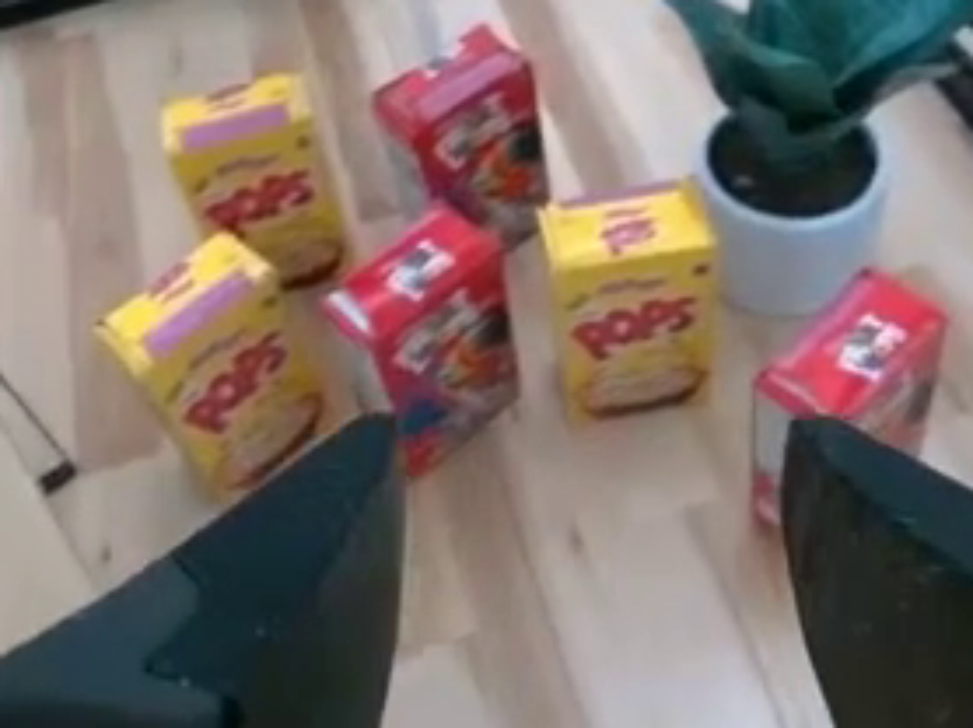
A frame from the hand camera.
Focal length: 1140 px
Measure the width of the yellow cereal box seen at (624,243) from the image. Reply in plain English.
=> Maybe 2.7 inches.
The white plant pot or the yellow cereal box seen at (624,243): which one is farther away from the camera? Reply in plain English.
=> The white plant pot is the farther one.
